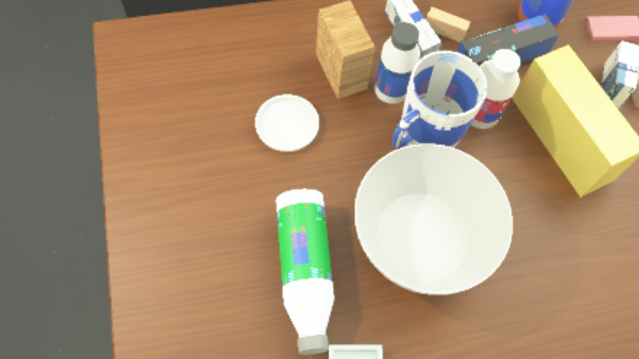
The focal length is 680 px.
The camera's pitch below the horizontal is 66 deg.
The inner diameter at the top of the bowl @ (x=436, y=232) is 161 millimeters.
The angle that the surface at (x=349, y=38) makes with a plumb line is 90 deg.
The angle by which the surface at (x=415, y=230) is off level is 0 deg.
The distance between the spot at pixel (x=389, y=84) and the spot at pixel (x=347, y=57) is 73 millimeters.
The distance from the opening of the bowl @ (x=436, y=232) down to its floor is 66 millimeters.
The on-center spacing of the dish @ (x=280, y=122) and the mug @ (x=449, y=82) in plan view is 174 millimeters.
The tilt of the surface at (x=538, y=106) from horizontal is 90 deg.
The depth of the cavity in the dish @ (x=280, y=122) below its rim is 9 millimeters.
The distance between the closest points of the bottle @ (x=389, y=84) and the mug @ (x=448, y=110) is 10 millimeters.
